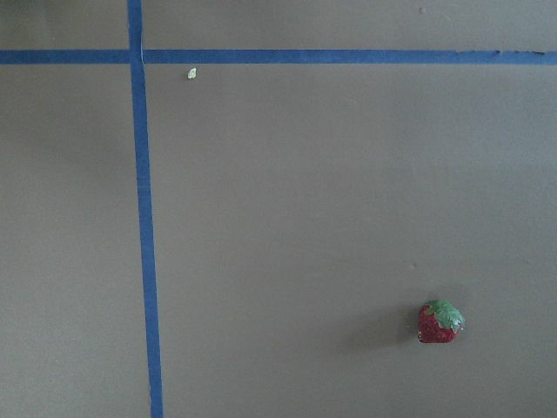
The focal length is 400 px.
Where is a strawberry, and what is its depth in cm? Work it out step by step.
Location: (439, 321)
Opposite edges: (419, 321), (464, 321)
Span in pixels = 464 - 419 = 45 px
True span ~ 3.3 cm
Distance = focal length * true span / span in pixels = 400 * 3.3 / 45 = 29.3 cm
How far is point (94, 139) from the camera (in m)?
0.291
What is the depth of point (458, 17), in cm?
29.4
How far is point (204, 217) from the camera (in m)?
0.303
